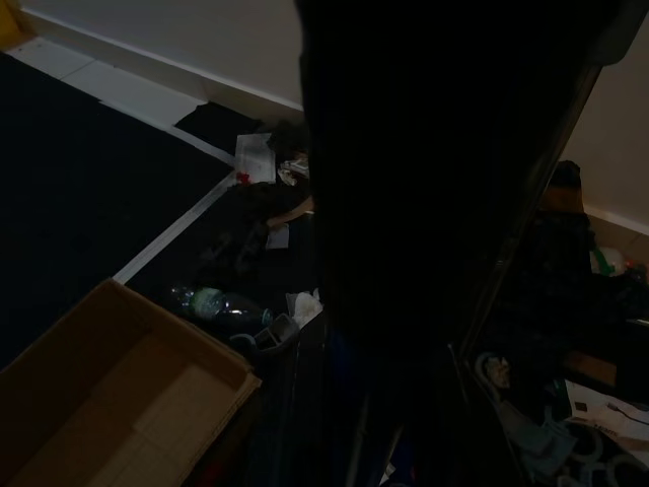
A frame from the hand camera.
<question>The white sheet at pixel column 255, row 156 and the bottle at pixel column 218, row 302: distance?</question>
<answer>42.5 centimetres</answer>
<question>Which is closer to the camera if you compare the white sheet at pixel column 255, row 156 and the bottle at pixel column 218, row 302?</question>
<answer>the bottle</answer>
<question>Where along the depth axis is the surface at column 153, row 341, counting from the camera?</question>
<answer>71.1 centimetres</answer>
<question>Looking at this photo, is the surface at column 117, row 311 or the surface at column 209, row 157 farther from where the picture was taken?</question>
<answer>the surface at column 209, row 157</answer>
<question>What's the depth of the box at pixel column 113, row 397 in this frame?</question>
<answer>65.9 centimetres</answer>
